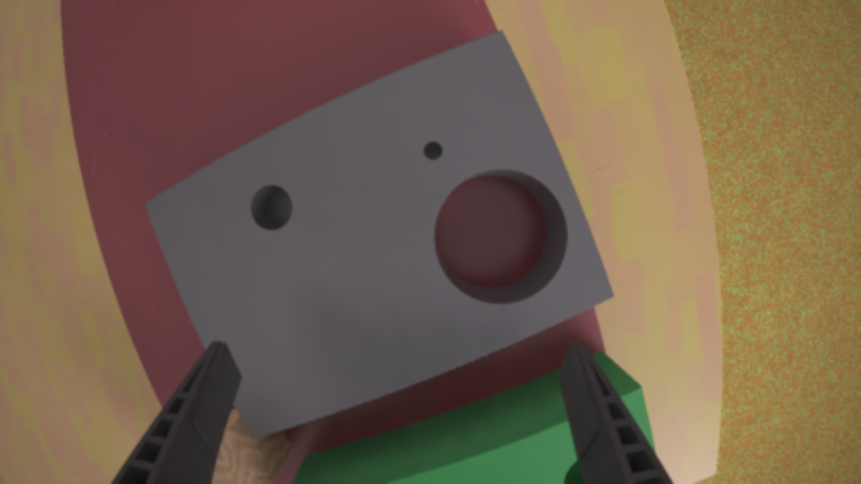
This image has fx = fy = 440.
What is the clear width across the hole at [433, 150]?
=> 7 mm
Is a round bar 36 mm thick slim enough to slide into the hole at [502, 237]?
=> yes
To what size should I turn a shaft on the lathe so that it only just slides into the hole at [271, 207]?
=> 18 mm
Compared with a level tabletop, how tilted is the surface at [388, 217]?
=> 0 deg
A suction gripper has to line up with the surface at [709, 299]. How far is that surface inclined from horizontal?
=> 0 deg
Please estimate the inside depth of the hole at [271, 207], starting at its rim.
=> 17 mm
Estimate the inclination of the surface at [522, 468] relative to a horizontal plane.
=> 0 deg
